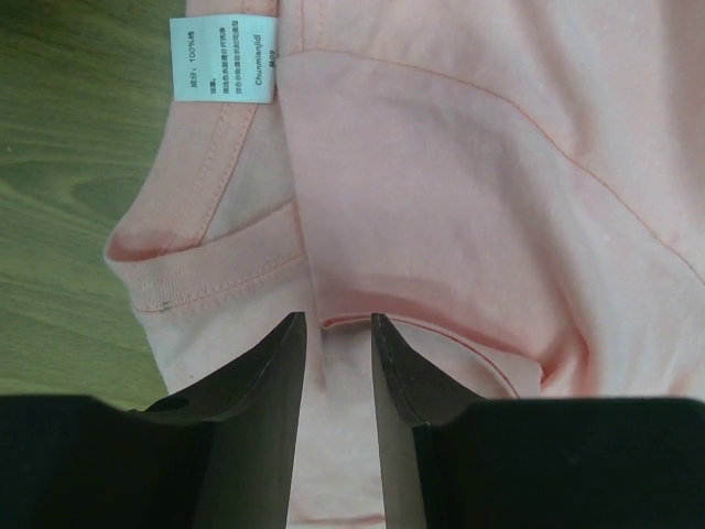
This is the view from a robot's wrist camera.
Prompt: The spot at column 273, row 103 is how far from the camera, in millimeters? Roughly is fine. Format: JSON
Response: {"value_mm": 144}

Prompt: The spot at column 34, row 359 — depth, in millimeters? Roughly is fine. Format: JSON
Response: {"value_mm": 180}

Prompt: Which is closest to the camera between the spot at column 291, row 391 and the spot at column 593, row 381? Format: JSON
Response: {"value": "spot at column 291, row 391"}

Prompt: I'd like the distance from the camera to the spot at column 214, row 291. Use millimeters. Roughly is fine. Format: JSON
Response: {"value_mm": 161}

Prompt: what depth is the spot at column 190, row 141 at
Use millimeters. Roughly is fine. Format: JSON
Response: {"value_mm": 149}

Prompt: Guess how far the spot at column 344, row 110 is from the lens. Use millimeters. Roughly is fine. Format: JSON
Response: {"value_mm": 144}

